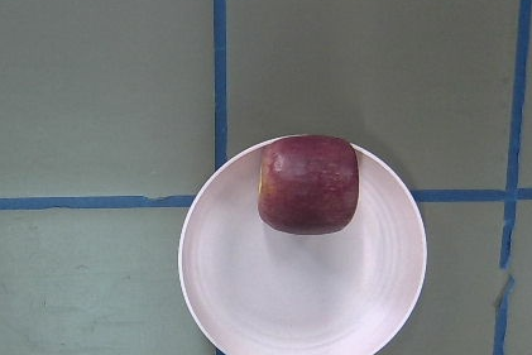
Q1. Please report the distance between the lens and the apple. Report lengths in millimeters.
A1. 410 mm

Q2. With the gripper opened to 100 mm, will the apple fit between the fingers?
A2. Yep

